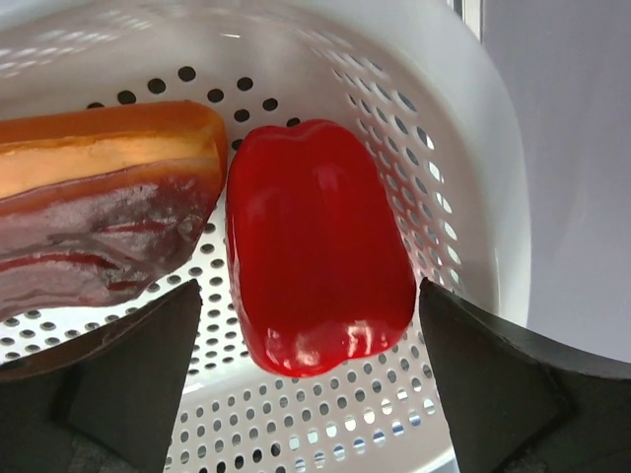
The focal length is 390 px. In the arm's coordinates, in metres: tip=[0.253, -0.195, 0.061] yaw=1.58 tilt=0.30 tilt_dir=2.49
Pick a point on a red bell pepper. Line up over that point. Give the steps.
Red bell pepper: pixel (322, 283)
Where the gripper would land: (308, 291)
Error right in the image ≈ 0.000 m
Error up in the image ≈ 0.024 m
Image right, in the arm's axes = (cos(yaw), sin(yaw)) = (cos(1.58), sin(1.58)) = (-0.009, 1.000)
Image up, in the arm's axes = (-sin(yaw), cos(yaw)) = (-1.000, -0.009)
Move = error right × image right + error up × image up = 0.000 × (-0.009, 1.000) + 0.024 × (-1.000, -0.009) = (-0.024, 0.000) m
Target = tip + move = (0.253, -0.195) + (-0.024, 0.000) = (0.229, -0.195) m
Length of the move = √((-0.024)² + 0.000²) = 0.024 m
Lined up to begin with (within 0.02 m)? 0.024 ≥ 0.02, so no
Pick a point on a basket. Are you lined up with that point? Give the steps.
Basket: pixel (401, 74)
Where the gripper would land: (308, 291)
Error right in the image ≈ 0.017 m
Error up in the image ≈ 0.084 m
Image right, in the arm's axes = (cos(yaw), sin(yaw)) = (cos(1.58), sin(1.58)) = (-0.009, 1.000)
Image up, in the arm's axes = (-sin(yaw), cos(yaw)) = (-1.000, -0.009)
Move = error right × image right + error up × image up = 0.017 × (-0.009, 1.000) + 0.084 × (-1.000, -0.009) = (-0.084, 0.016) m
Target = tip + move = (0.253, -0.195) + (-0.084, 0.016) = (0.169, -0.179) m
Length of the move = √((-0.084)² + 0.016²) = 0.086 m
Lined up (within 0.02 m)? 0.086 ≥ 0.02, so no
